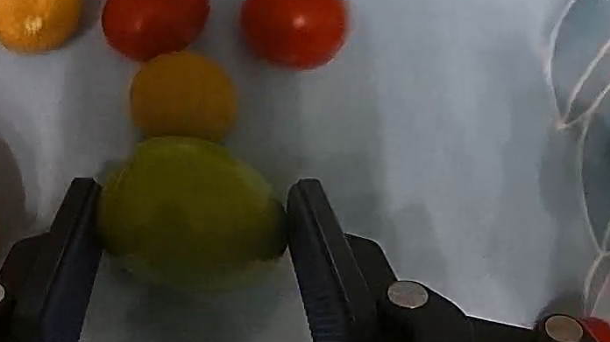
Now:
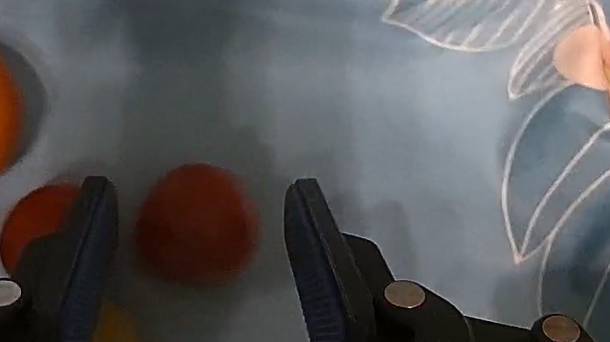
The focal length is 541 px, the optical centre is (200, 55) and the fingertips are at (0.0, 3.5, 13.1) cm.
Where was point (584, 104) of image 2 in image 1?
out of view
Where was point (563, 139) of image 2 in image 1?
[601, 21]
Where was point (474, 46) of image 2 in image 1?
out of view
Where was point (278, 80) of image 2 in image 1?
out of view
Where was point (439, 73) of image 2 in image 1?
out of view
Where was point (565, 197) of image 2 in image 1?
[603, 75]
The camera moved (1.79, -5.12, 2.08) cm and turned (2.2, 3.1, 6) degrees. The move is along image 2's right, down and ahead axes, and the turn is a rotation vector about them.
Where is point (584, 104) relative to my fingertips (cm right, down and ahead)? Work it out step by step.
In image 1: out of view, so can't triangulate
Estimated depth: about 15.7 cm
Right of the camera: about 13.6 cm
Down from the camera: about 1.8 cm
From the fingertips = (right, down, depth) - fingertips = (13.6, 1.8, 15.7) - (0.0, 3.5, 13.1) = (13.6, -1.7, 2.6) cm
Is that point where the fingertips would close? no
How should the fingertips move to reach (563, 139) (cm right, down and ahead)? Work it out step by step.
In image 1: (601, 21)
Lens distortion: too large to triangulate
Estimated depth: about 15.7 cm
Right of the camera: about 12.7 cm
Down from the camera: about 3.0 cm
From the fingertips = (right, down, depth) - fingertips = (12.7, 3.0, 15.7) - (0.0, 3.5, 13.1) = (12.7, -0.5, 2.6) cm
Is that point where the fingertips would close? no
